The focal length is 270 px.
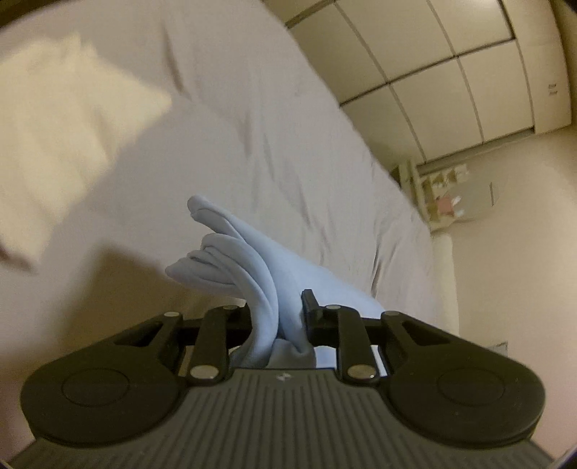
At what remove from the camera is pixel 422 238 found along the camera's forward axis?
4.749ft

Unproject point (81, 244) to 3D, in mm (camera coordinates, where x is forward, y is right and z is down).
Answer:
(254, -235, 6)

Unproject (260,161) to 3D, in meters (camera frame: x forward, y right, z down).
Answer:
(0.554, -0.049, -0.164)

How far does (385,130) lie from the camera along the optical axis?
1.973 m

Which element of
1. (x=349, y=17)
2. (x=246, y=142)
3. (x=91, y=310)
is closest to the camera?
(x=91, y=310)

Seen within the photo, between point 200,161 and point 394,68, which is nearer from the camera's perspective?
point 200,161

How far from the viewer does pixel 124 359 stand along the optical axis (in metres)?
0.061

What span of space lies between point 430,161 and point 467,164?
1.147 ft

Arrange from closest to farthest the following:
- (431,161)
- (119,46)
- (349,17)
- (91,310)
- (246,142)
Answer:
(91,310) < (119,46) < (246,142) < (349,17) < (431,161)

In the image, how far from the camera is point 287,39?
84.1 centimetres

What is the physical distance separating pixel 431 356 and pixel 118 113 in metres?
0.392

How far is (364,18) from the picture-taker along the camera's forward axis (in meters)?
1.274

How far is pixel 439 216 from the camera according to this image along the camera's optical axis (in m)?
1.857

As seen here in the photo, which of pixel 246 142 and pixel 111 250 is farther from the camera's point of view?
pixel 246 142

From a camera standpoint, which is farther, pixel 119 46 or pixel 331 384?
pixel 119 46

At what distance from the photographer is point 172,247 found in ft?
1.176

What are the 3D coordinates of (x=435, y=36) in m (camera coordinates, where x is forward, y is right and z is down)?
(1.240, 1.021, -1.372)

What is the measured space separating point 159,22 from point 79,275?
1.589 ft

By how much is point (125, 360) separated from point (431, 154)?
8.352 ft

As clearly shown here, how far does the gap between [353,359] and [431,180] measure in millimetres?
2399

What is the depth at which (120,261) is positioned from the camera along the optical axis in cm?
29.1

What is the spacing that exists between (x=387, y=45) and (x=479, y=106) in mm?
908

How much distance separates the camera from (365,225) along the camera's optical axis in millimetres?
956
